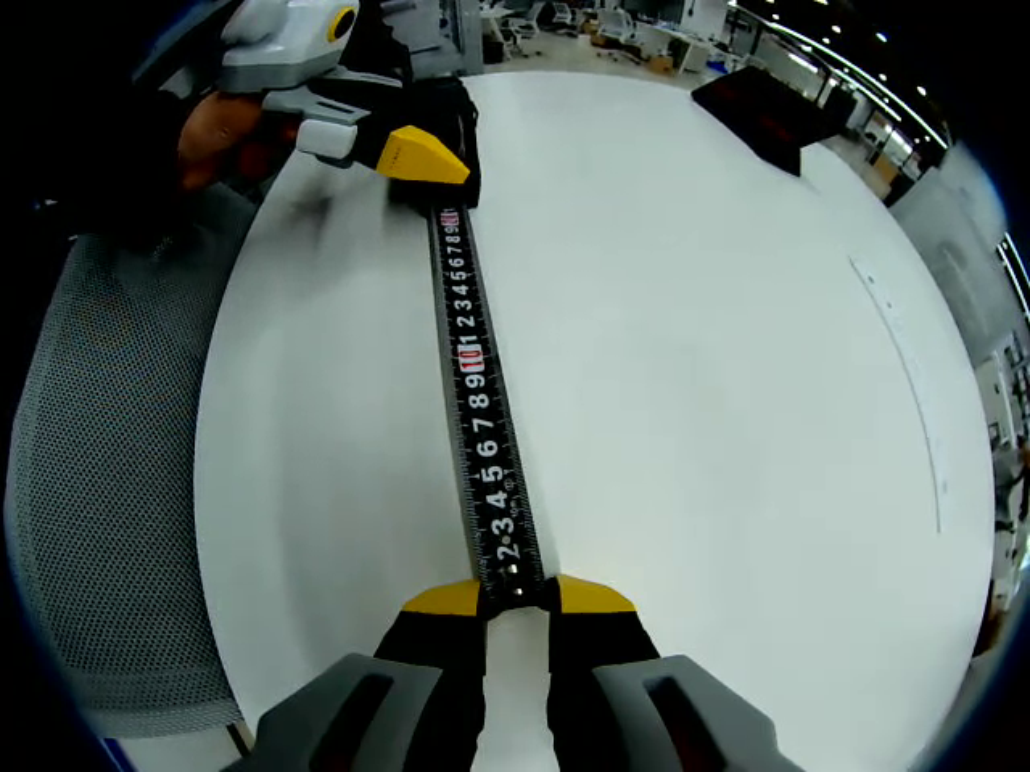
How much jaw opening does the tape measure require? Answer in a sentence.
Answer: The true width of the tape measure is 2.2 centimetres.
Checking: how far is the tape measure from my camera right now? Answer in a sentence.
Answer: The distance from the camera to the tape measure comes out to 11.6 centimetres.
